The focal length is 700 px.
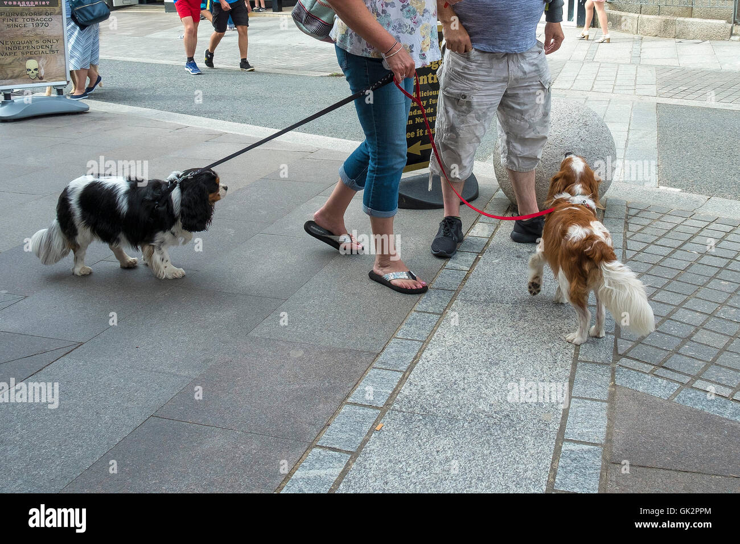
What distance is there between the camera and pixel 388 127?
3.96 metres

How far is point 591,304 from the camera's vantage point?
406 cm

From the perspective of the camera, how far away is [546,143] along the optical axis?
535 centimetres

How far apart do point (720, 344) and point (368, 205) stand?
2074mm

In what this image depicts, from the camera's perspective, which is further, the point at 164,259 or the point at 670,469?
the point at 164,259

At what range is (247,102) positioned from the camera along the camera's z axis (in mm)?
10094

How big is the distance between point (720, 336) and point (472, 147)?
190 centimetres

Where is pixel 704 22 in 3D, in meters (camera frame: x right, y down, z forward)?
(6.86, -5.12, 14.42)

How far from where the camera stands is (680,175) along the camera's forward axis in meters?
6.44

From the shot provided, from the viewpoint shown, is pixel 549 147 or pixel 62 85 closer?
pixel 549 147

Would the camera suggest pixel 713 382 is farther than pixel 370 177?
No

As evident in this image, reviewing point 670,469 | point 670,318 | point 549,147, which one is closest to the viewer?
point 670,469

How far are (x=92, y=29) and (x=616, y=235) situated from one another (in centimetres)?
833

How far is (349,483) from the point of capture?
8.77 ft

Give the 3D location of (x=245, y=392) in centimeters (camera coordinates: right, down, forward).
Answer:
(-58, 56, 325)

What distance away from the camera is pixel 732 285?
4.26 metres

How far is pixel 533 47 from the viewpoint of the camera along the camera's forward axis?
14.6 ft

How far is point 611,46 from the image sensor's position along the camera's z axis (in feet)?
46.4

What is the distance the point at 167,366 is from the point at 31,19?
7.44 meters

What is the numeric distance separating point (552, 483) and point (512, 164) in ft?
8.54

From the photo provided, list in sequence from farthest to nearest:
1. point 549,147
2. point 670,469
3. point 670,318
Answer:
1. point 549,147
2. point 670,318
3. point 670,469

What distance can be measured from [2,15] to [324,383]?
801 cm

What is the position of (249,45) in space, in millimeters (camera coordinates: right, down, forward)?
(-2702, -5090, 15773)
